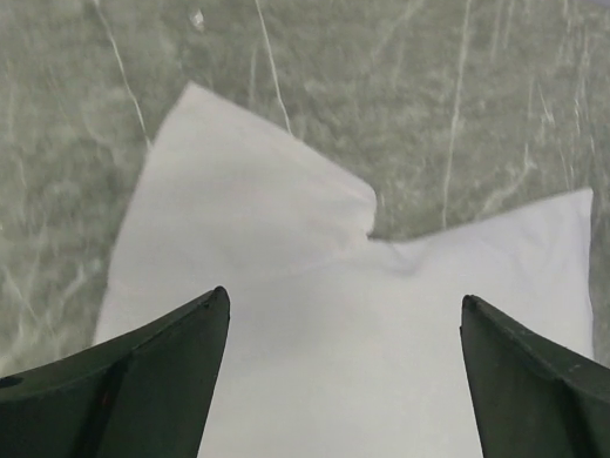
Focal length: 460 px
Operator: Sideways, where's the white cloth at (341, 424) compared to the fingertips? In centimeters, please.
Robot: 1.1 cm to the left
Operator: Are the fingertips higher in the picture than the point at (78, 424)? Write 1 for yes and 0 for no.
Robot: 1
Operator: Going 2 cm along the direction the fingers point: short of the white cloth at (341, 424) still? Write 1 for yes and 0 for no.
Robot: 1
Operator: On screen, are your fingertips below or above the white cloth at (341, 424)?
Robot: above
